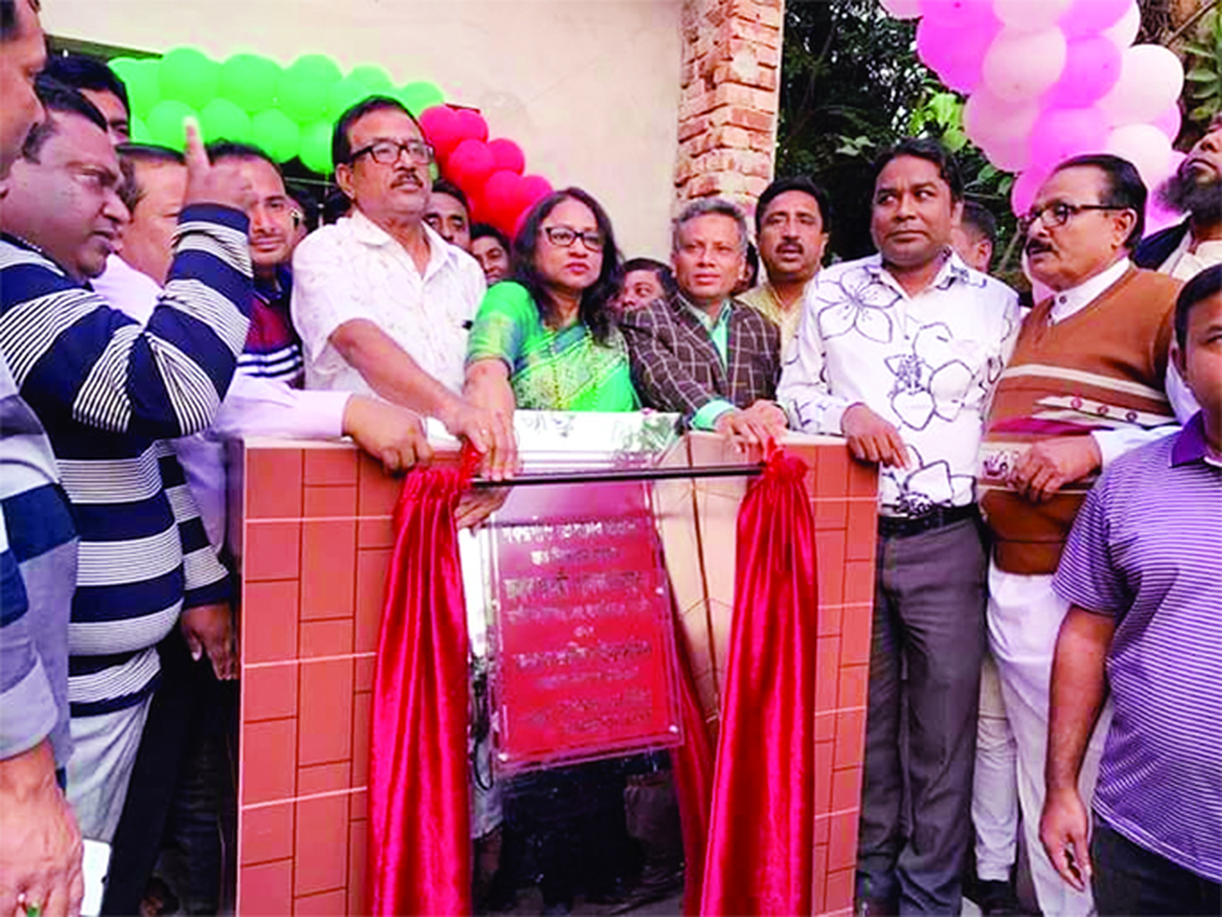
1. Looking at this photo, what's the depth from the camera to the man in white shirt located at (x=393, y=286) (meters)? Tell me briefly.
It's roughly 2.14 m from the lens.
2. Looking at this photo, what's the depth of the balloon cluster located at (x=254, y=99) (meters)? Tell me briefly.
It's roughly 3.52 m from the lens.
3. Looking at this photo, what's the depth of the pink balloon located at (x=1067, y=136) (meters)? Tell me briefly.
It's roughly 2.83 m from the lens.
